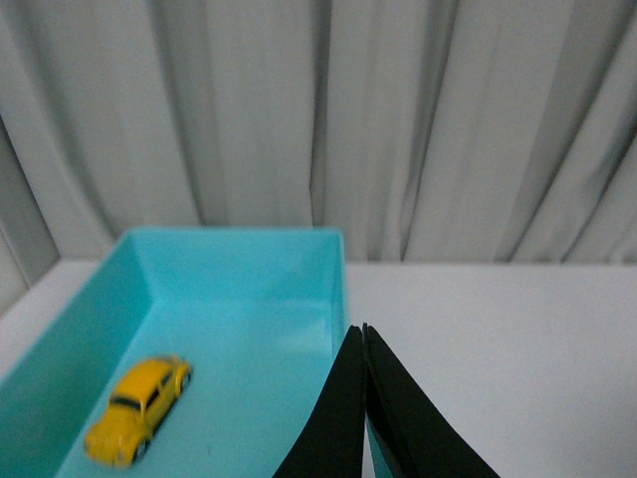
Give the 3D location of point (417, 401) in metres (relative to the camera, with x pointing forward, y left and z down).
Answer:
(0.072, -0.018, 0.029)

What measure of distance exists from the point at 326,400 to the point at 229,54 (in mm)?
403

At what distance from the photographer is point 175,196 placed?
19.36 inches

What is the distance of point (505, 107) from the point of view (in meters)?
0.419

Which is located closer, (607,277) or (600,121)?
(600,121)

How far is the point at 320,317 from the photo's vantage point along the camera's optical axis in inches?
18.37

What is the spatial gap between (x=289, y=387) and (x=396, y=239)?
9.71 inches

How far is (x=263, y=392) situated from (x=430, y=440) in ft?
1.120

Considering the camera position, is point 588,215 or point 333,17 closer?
point 333,17

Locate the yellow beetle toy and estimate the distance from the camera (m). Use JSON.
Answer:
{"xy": [137, 410], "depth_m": 0.322}

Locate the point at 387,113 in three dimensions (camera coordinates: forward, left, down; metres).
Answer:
(0.432, -0.076, -0.143)

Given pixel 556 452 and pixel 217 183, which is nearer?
pixel 556 452

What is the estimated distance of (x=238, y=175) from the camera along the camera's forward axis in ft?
1.558

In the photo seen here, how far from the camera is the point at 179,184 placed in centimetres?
48.1

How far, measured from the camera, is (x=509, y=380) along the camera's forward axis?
1.298 feet

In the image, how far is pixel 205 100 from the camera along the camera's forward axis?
17.17 inches

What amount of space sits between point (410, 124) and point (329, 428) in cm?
42.0

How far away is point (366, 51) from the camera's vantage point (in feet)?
1.287
